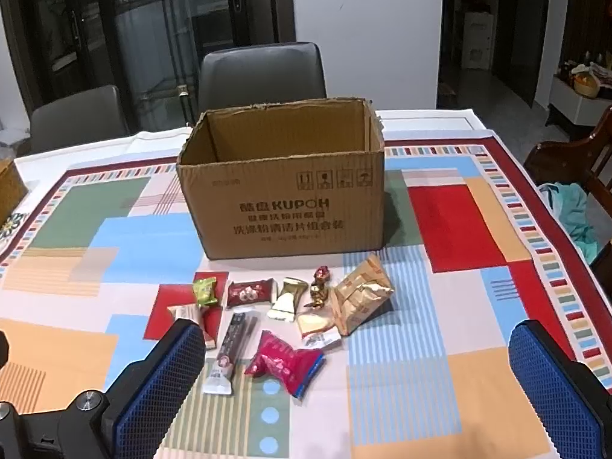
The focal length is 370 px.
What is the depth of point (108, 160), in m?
0.707
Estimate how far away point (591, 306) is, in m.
0.380
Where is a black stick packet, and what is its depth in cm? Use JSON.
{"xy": [232, 345], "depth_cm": 34.9}
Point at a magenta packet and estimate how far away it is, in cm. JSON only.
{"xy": [285, 361], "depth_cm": 32.2}
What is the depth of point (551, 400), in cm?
7.7
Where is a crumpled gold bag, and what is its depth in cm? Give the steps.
Pixel: (360, 294)
Edges: (344, 278), (374, 312)
Size in pixels = √((374 − 344)² + (312 − 278)²) = 45 px
Physical size ≈ 4.8 cm
Depth = focal length × physical size ÷ size in pixels = 370 × 4.8 ÷ 45 = 39.5 cm
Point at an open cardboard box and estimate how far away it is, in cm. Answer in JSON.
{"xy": [285, 199], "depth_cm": 40.6}
